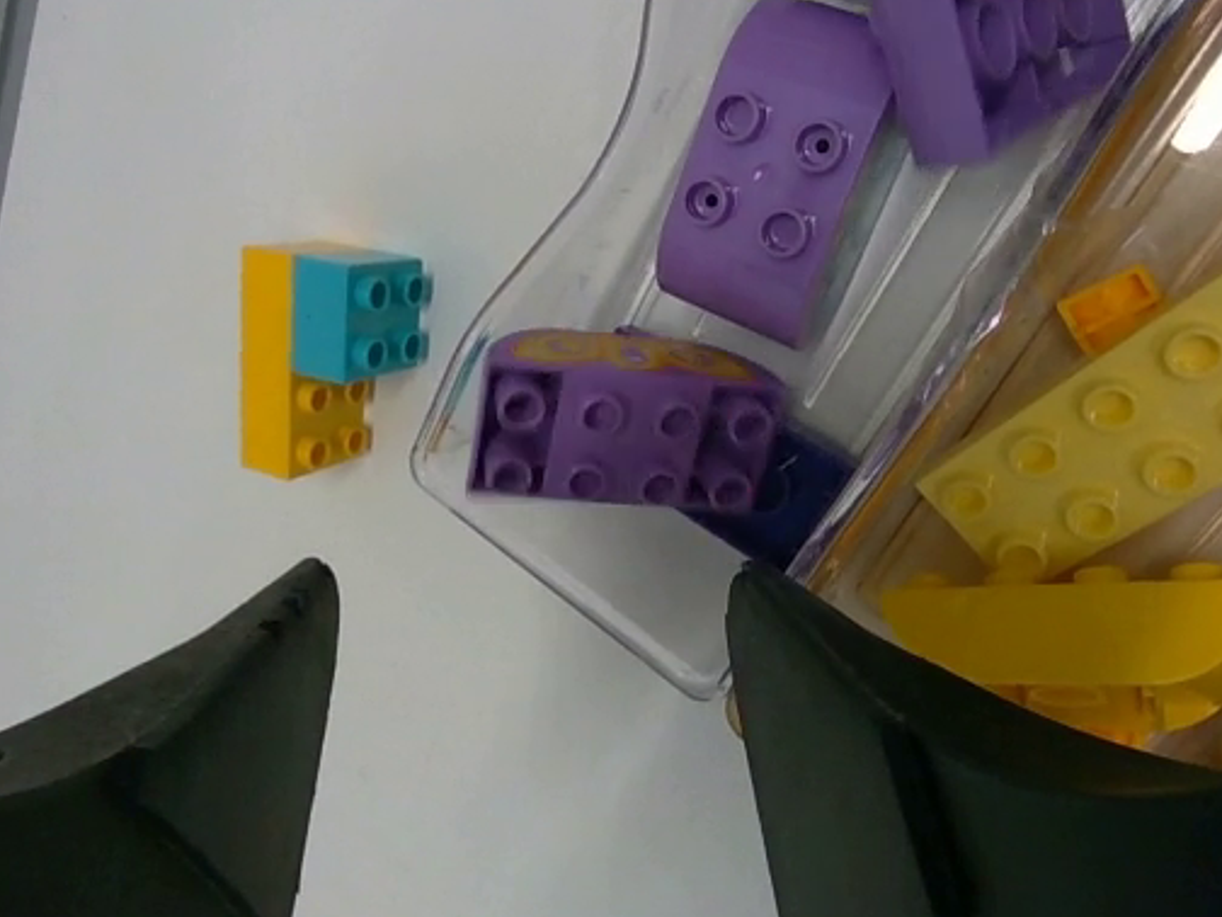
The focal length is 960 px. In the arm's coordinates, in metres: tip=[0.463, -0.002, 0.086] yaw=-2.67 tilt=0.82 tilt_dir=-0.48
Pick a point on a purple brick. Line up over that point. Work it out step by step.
Purple brick: pixel (590, 416)
Spot straight below the gripper: (668, 508)
Offset right in the picture ≈ -0.013 m
Offset up in the picture ≈ 0.019 m
Picture right, in the arm's axes = (cos(yaw), sin(yaw)) = (cos(-2.67), sin(-2.67)) = (-0.891, -0.454)
Picture up, in the arm's axes = (-sin(yaw), cos(yaw)) = (0.454, -0.891)
Move = offset right × picture right + offset up × picture up = -0.013 × (-0.891, -0.454) + 0.019 × (0.454, -0.891) = (0.020, -0.011) m
Goal = tip + move = (0.463, -0.002) + (0.020, -0.011) = (0.483, -0.013) m
Distance to move = √(0.020² + (-0.011)²) = 0.023 m
Lined up already (within 0.02 m)? 0.023 ≥ 0.02, so no
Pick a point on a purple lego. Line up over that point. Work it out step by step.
Purple lego: pixel (1000, 23)
Spot straight below the gripper: (668, 508)
Offset right in the picture ≈ 0.054 m
Offset up in the picture ≈ 0.086 m
Picture right, in the arm's axes = (cos(yaw), sin(yaw)) = (cos(-2.67), sin(-2.67)) = (-0.891, -0.454)
Picture up, in the arm's axes = (-sin(yaw), cos(yaw)) = (0.454, -0.891)
Move = offset right × picture right + offset up × picture up = 0.054 × (-0.891, -0.454) + 0.086 × (0.454, -0.891) = (-0.009, -0.101) m
Goal = tip + move = (0.463, -0.002) + (-0.009, -0.101) = (0.454, -0.103) m
Distance to move = √((-0.009)² + (-0.101)²) = 0.101 m
Lined up already (within 0.02 m)? 0.101 ≥ 0.02, so no
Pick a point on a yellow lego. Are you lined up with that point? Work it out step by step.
Yellow lego: pixel (1198, 394)
Spot straight below the gripper: (668, 508)
Offset right in the picture ≈ 0.087 m
Offset up in the picture ≈ 0.026 m
Picture right, in the arm's axes = (cos(yaw), sin(yaw)) = (cos(-2.67), sin(-2.67)) = (-0.891, -0.454)
Picture up, in the arm's axes = (-sin(yaw), cos(yaw)) = (0.454, -0.891)
Move = offset right × picture right + offset up × picture up = 0.087 × (-0.891, -0.454) + 0.026 × (0.454, -0.891) = (-0.066, -0.063) m
Goal = tip + move = (0.463, -0.002) + (-0.066, -0.063) = (0.397, -0.065) m
Distance to move = √((-0.066)² + (-0.063)²) = 0.091 m
Lined up (within 0.02 m)? 0.091 ≥ 0.02, so no
